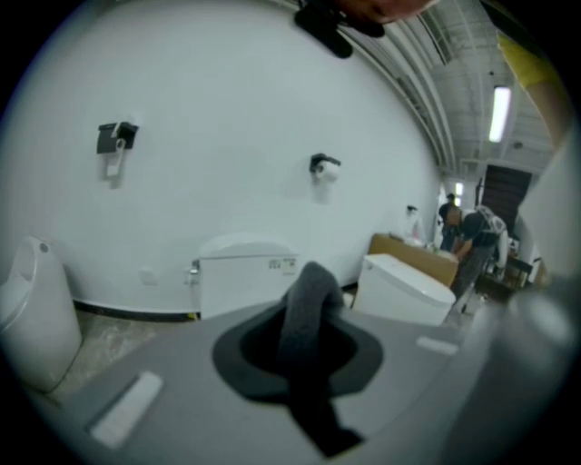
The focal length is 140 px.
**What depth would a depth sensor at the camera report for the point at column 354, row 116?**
The distance from the camera to the point at column 354, row 116 is 0.815 meters.

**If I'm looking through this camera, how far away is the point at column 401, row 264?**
From the lens, the point at column 401, row 264 is about 0.917 meters away.

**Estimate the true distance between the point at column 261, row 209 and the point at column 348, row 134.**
The 3D distance between the point at column 261, row 209 and the point at column 348, row 134 comes to 0.834 meters.

